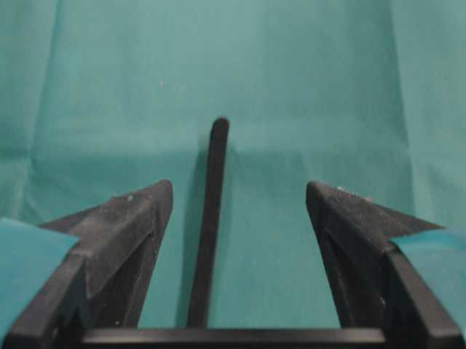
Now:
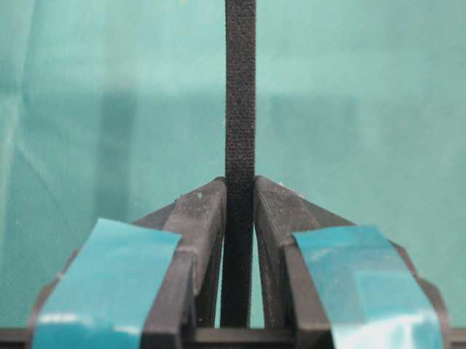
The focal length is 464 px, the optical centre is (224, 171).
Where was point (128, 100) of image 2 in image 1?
[119, 160]
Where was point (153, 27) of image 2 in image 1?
[138, 101]
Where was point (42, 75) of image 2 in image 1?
[48, 143]
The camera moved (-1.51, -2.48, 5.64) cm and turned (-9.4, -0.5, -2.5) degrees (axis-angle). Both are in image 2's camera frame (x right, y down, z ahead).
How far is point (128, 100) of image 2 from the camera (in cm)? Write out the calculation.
Match in image 1: (119, 160)
Lens distortion: small
With the camera's turn undone = (119, 160) rotated by (9.4, 0.5, 2.5) degrees = (124, 78)
Disparity in y = 78 - 100 = -22 px
Pixels from centre = 78 - 171 = -93 px
Depth = (focal length · move down - pixels from centre · move ahead) / disparity = (464 · (-2.48) - (-93) · 5.64) / (-22) = (-1150.72 - (-524.52)) / (-22) = -626.2 / (-22) = 28.5 cm
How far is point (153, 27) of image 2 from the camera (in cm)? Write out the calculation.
Match in image 1: (138, 101)
Lens distortion: small
With the camera's turn undone = (138, 101) rotated by (9.4, 0.5, 2.5) degrees = (144, 17)
Disparity in y = 17 - 27 = -10 px
Pixels from centre = 17 - 171 = -154 px
Depth = (focal length · move down - pixels from centre · move ahead) / disparity = (464 · (-2.48) - (-154) · 5.64) / (-10) = (-1150.72 - (-868.56)) / (-10) = -282.16 / (-10) = 28.2 cm
